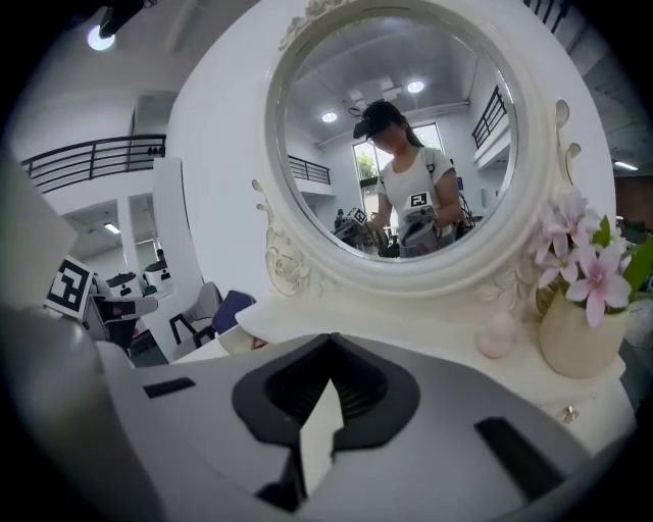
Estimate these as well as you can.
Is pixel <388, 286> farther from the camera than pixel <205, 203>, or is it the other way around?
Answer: pixel <205, 203>
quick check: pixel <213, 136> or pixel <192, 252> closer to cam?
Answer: pixel <213, 136>
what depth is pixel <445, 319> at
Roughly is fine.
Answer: 20 cm
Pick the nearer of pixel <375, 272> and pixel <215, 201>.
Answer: pixel <375, 272>
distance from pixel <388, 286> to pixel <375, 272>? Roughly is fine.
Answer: 3 cm
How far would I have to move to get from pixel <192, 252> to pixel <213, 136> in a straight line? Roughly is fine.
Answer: 97 cm
